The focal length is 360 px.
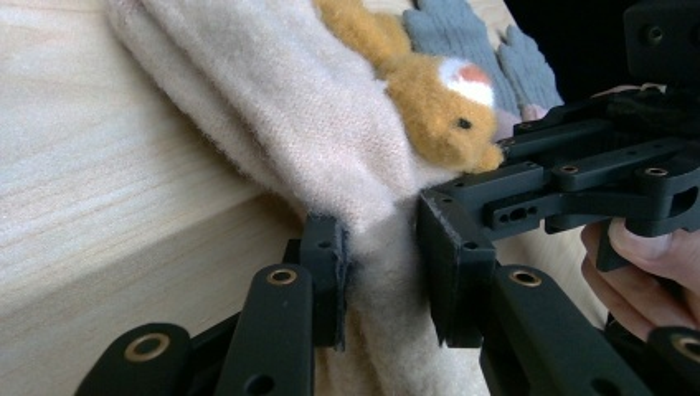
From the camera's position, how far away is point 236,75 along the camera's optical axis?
0.086 meters

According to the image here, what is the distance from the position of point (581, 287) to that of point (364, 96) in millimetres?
248

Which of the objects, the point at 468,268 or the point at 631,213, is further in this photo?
the point at 631,213

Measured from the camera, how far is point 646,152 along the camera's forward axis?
11.5 centimetres

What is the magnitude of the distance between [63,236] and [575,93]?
48.0 cm

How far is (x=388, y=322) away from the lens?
0.278 ft

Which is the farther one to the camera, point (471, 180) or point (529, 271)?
point (471, 180)

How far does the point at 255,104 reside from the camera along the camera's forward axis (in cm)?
8.5

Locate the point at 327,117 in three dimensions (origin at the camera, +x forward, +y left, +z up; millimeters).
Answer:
(88, 6, 20)

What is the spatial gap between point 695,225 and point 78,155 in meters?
0.182

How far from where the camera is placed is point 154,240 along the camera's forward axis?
0.096 metres

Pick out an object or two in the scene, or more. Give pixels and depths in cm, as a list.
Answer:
- cream mitten (273,106): 8.6 cm
- plush animal (428,99): 9.3 cm

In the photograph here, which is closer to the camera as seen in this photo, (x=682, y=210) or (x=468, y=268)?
(x=468, y=268)

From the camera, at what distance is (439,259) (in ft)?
0.263

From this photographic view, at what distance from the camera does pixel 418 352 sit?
85 millimetres

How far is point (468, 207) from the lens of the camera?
0.325 ft

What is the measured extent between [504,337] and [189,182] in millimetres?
92

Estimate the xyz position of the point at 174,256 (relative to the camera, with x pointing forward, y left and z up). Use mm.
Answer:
(98, 48, -16)
